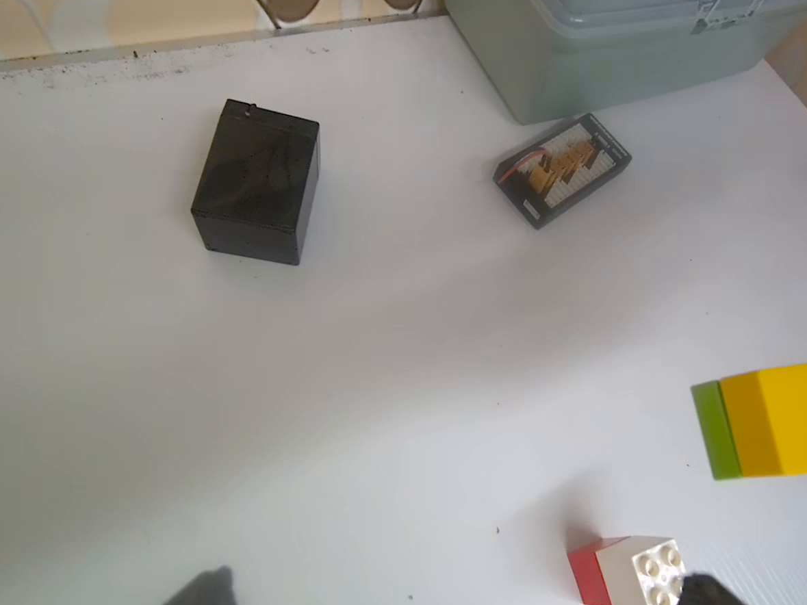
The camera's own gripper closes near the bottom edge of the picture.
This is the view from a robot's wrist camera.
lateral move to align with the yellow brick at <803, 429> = 10.9 centimeters right
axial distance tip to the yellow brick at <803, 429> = 5.4 centimeters
